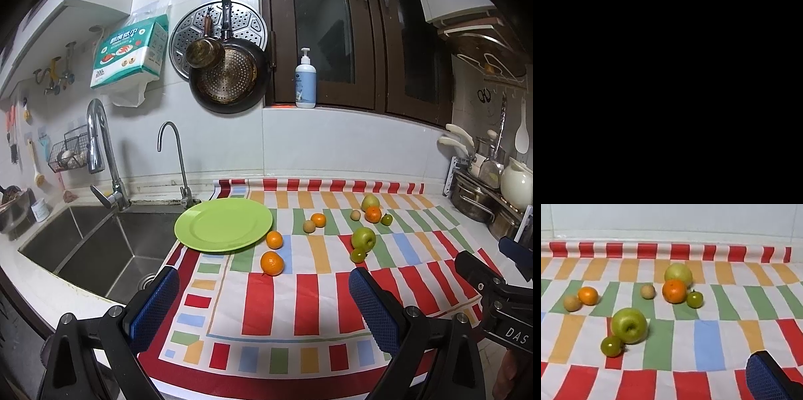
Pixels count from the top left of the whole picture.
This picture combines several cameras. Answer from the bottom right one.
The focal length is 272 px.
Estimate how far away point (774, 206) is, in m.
0.559
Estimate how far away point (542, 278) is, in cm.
54.2
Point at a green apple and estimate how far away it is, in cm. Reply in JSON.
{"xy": [628, 324], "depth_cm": 35.2}
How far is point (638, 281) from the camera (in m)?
0.529
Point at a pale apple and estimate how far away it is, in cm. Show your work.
Pixel: (678, 274)
Edge pixels: (666, 269), (693, 277)
Span in the image = sqrt((693 - 666)**2 + (277 - 269)**2) = 28 px
Real span ~ 5.0 cm
Distance from the camera = focal length * real span / span in the image = 272 * 5.0 / 28 = 48.6 cm
